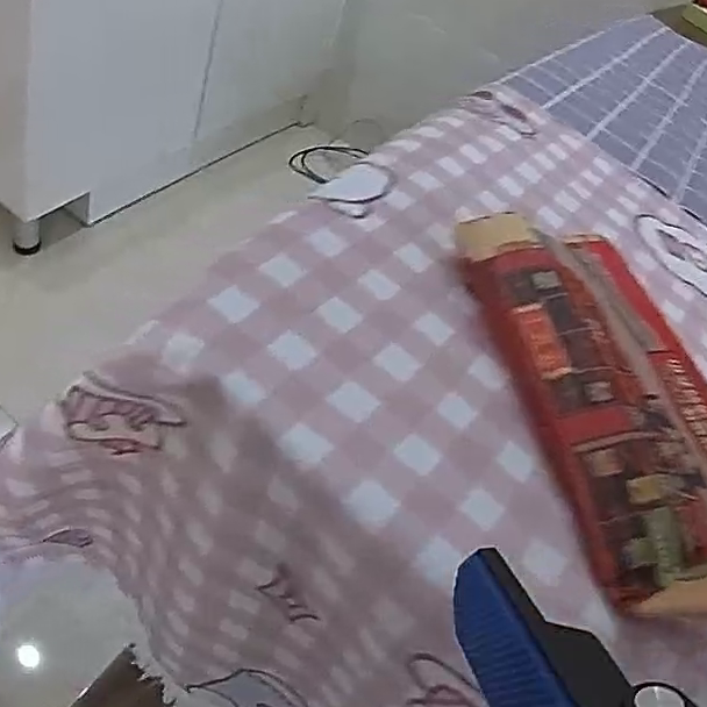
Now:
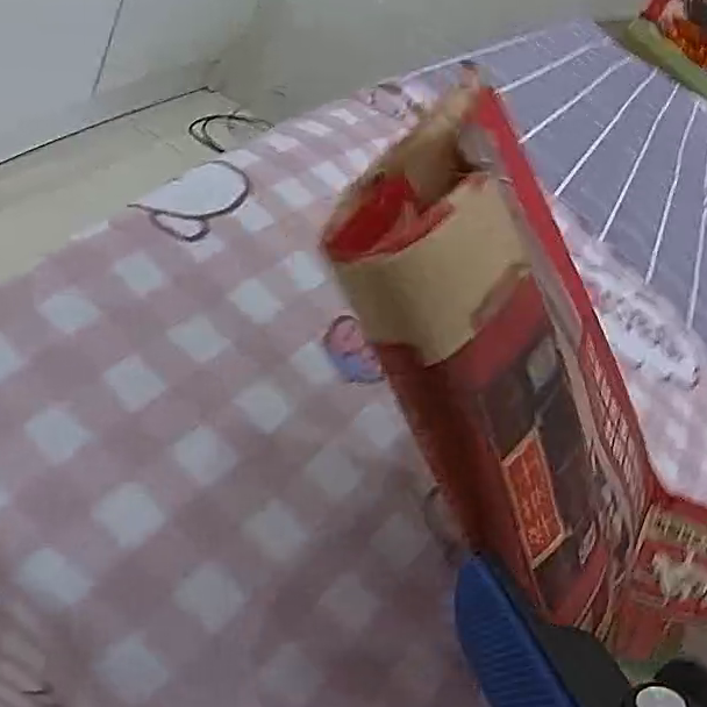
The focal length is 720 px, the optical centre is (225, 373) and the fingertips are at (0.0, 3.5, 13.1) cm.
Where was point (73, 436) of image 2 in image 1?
[305, 352]
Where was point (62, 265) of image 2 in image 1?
[267, 240]
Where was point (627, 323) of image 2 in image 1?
[704, 267]
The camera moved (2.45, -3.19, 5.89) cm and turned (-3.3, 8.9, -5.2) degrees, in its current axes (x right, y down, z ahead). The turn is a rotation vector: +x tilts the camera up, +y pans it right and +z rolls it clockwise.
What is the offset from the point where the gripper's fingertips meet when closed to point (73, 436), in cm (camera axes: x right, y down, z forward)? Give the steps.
Same point in image 1: (305, 352)
Lens distortion: small
Corrected for the turn = (305, 352) rotated by (3.3, -8.9, 5.2) degrees = (196, 313)
Parallax in x = 196 − 73 = 123 px
Pixels from centre = 196 − 225 = -29 px
Depth = (focal length × move right − pixels from centre × move ahead) ÷ parallax = (720 × 2.45 − (-29) × 5.89) ÷ 123 = (1764 − (-170.81)) ÷ 123 = 1934.81 ÷ 123 = 15.7 cm
Right of the camera = (x − centre x) × depth ÷ focal length = (73 − 225) × 15.7 ÷ 720 = -3.3 cm
Down from the camera = (y − centre y) × depth ÷ focal length = (436 − 373) × 15.7 ÷ 720 = 1.4 cm
Offset = (right, down, depth) − fingertips = (-3.3, 1.4, 15.7) − (0.0, 3.5, 13.1) = (-3.3, -2.1, 2.6) cm
Is that point where the fingertips would close? no
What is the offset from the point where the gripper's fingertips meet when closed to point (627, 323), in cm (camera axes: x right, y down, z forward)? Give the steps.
Same point in image 1: (704, 267)
Lens distortion: too large to triangulate
Depth by eye ≈ 28.8 cm
Right of the camera ≈ 18.2 cm
Down from the camera ≈ -2.2 cm
Offset = (right, down, depth) − fingertips = (18.2, -2.2, 28.8) − (0.0, 3.5, 13.1) = (18.2, -5.7, 15.7) cm
Is that point where the fingertips would close? no
